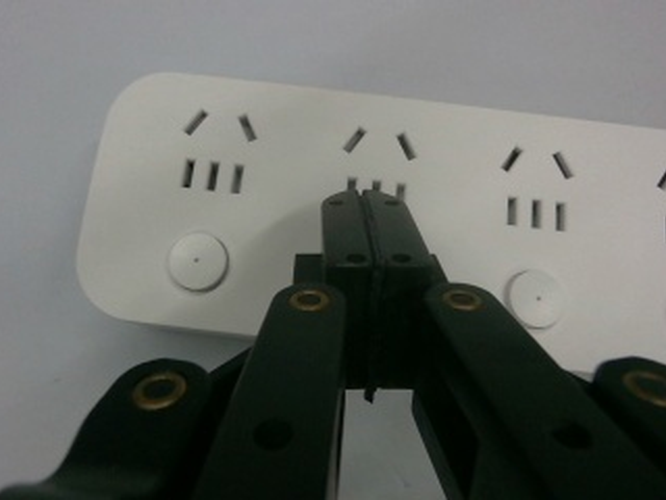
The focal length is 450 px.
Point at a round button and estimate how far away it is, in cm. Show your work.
Location: (198, 255)
Endpoints: (169, 262), (227, 262)
Apparent size = 227 - 169 = 58 px
Physical size ≈ 1.4 cm
Distance = focal length * physical size / apparent size = 450 * 1.4 / 58 = 10.9 cm
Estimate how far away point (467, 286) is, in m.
0.080
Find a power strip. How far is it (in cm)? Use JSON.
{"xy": [596, 219], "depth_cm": 11.7}
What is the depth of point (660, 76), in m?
0.161
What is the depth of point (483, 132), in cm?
12.1
